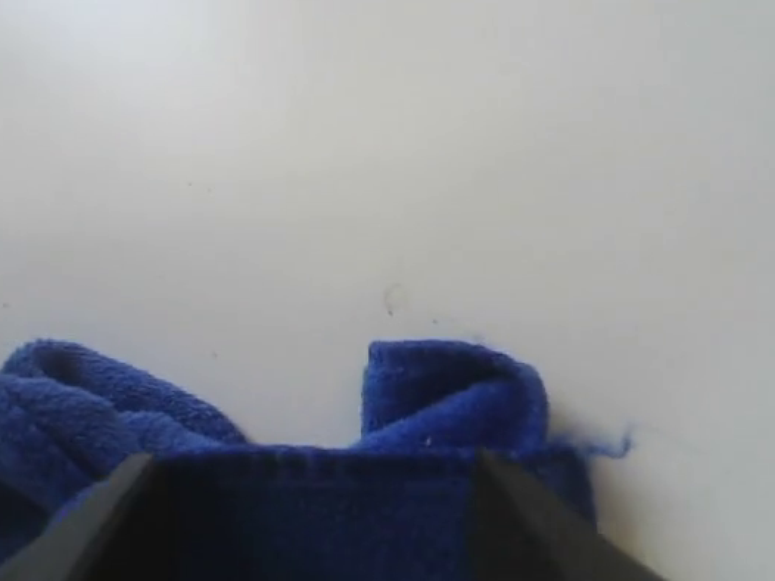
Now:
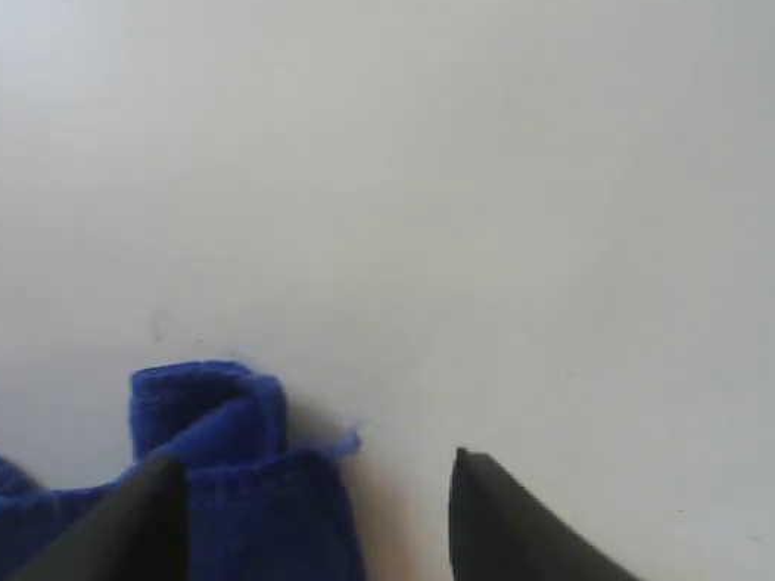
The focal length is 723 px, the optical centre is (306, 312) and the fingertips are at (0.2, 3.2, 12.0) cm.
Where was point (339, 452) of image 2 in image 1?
[598, 453]
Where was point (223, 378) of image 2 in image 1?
[478, 359]
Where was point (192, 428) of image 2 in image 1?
[438, 405]
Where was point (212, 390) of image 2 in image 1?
[466, 369]
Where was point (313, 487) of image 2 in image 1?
[566, 485]
